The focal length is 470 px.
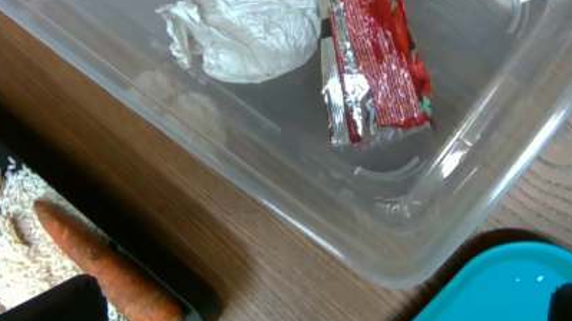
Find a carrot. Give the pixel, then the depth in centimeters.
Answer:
[103, 264], 31.3 centimeters

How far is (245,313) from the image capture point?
32.1cm

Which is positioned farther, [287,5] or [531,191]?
[531,191]

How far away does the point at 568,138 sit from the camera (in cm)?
26.4

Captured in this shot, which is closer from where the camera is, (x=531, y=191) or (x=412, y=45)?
(x=412, y=45)

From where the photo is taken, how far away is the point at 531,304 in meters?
0.276

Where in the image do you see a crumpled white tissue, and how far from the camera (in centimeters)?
(240, 15), 24.7 centimeters

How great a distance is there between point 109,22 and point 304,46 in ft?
0.476

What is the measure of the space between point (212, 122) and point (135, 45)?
0.252 feet

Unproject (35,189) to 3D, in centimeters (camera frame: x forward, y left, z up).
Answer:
(33.4, 17.0, -2.0)

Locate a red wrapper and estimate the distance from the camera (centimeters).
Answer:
[369, 15], 23.2 centimeters

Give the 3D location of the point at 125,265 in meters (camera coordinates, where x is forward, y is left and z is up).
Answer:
(0.314, 0.103, -0.068)

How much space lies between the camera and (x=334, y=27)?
0.237 metres

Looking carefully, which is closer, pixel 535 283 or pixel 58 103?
pixel 535 283

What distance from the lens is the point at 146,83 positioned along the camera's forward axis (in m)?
0.308

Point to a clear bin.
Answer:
(528,65)

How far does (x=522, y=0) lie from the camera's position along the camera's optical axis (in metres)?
0.259

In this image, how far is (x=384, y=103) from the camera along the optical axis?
0.783 feet

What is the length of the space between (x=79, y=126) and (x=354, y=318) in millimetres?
227

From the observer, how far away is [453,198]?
279 mm

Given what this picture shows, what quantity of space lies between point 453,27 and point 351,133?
0.097 metres
